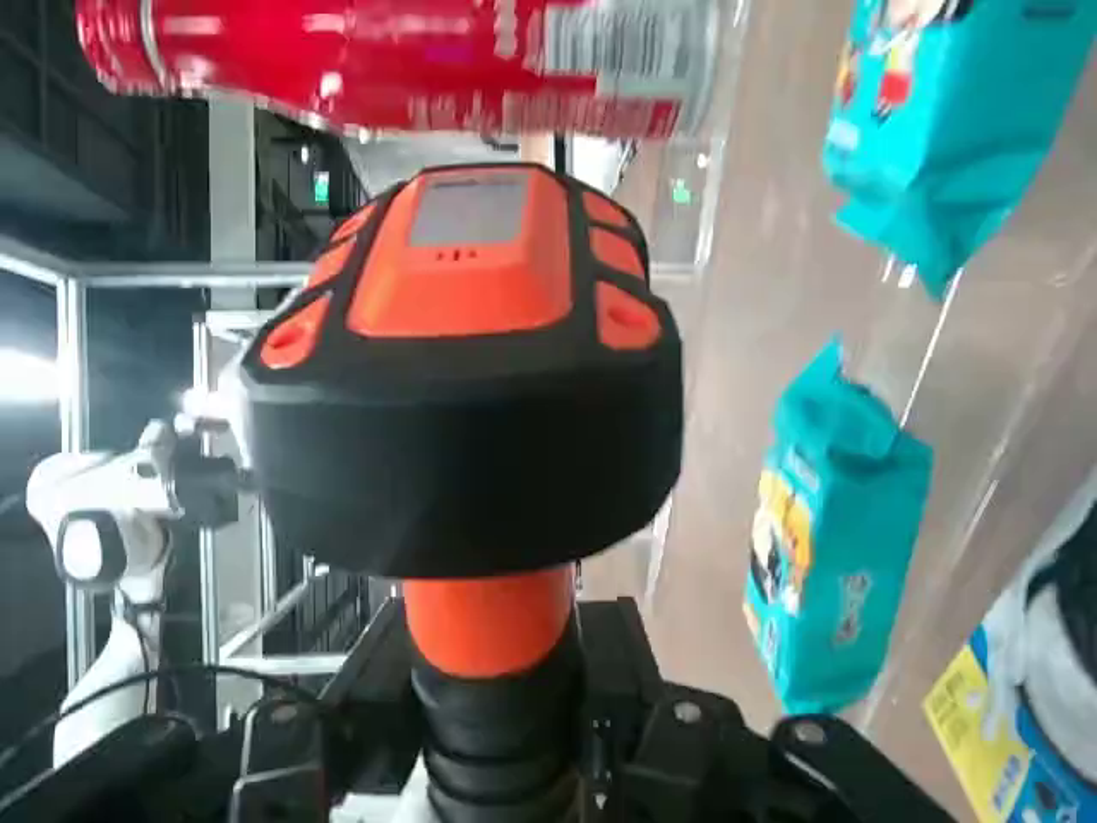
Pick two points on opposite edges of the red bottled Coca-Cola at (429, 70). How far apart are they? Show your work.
Actual span: about 18.6 cm
Edge pixels: (93, 70), (710, 70)
Span in pixels = 710 - 93 = 617 px
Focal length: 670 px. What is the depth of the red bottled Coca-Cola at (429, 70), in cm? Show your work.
Distance from the camera = focal length * actual span / span in pixels = 670 * 18.6 / 617 = 20.2 cm
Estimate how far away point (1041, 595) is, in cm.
16.4
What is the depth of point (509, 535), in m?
0.075
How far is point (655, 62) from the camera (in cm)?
19.4
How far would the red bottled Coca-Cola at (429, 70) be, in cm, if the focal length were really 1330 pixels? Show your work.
Distance from the camera = focal length * actual span / span in pixels = 1330 * 18.6 / 617 = 40.1 cm
